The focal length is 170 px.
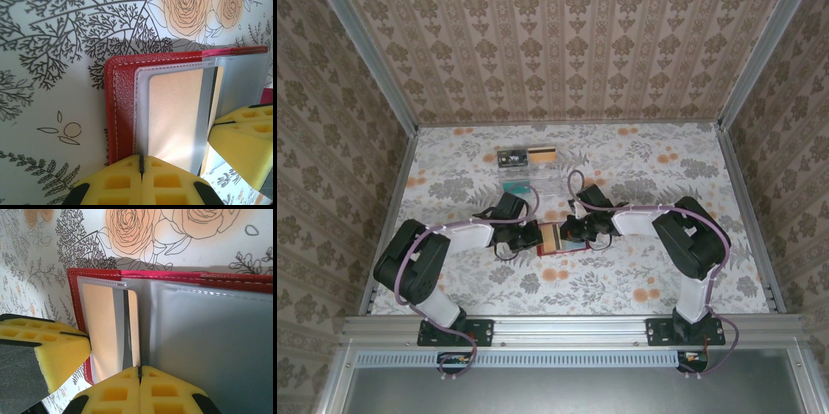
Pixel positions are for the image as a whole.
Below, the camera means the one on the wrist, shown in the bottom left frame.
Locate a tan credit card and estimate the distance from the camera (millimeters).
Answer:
(100,333), 120 millimeters

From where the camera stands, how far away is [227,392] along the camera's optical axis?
0.234 ft

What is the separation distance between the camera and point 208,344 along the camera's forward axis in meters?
0.072

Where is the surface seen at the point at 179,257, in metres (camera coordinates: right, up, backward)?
(0.019, 0.024, -0.075)

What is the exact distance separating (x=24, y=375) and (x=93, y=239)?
9.7 centimetres

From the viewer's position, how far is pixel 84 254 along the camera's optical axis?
4.87 inches

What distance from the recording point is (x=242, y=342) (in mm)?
63

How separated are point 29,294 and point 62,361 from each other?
0.169 meters

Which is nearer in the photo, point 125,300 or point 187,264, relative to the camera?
point 187,264

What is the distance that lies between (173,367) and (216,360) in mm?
24

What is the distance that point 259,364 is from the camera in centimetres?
6.1

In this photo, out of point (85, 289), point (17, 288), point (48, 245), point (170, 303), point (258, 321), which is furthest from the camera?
point (17, 288)

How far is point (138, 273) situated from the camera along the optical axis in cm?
8.7

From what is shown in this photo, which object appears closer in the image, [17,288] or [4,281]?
[17,288]

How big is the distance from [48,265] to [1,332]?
0.291 ft

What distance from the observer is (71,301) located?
0.152m

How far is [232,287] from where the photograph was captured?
0.061 m

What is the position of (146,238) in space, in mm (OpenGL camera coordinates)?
(4, 37, -85)
